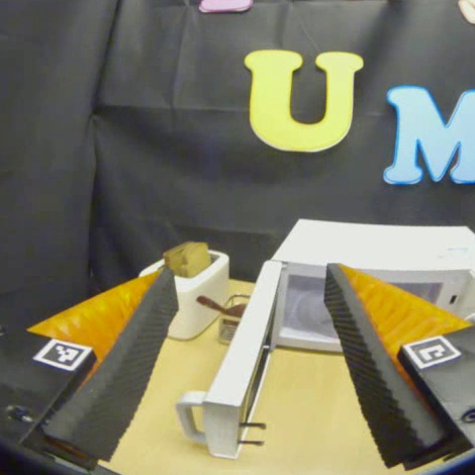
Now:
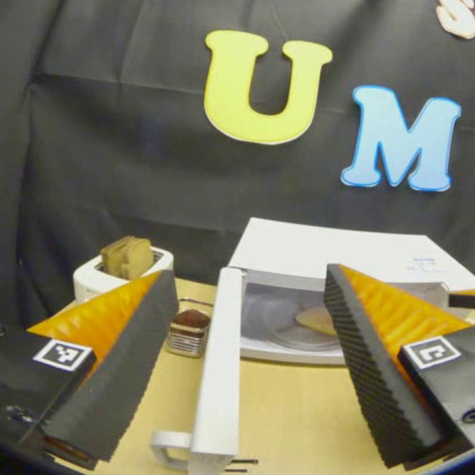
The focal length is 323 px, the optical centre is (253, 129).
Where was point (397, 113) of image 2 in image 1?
[433, 110]
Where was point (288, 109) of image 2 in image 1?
[327, 117]
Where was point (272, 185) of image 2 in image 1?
[319, 189]
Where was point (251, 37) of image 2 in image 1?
[285, 54]
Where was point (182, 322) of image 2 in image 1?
[234, 315]
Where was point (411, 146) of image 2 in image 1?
[450, 140]
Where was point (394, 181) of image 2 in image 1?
[436, 176]
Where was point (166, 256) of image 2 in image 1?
[222, 257]
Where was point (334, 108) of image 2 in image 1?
[371, 112]
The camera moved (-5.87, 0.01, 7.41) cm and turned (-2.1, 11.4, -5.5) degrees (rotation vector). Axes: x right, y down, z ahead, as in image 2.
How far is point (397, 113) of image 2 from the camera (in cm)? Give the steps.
Same point in image 1: (433, 110)
Lens distortion: too large to triangulate
Depth ≈ 88.5 cm
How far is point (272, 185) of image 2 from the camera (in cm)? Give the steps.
Same point in image 1: (319, 189)
Lens distortion: too large to triangulate
Depth ≈ 85.2 cm
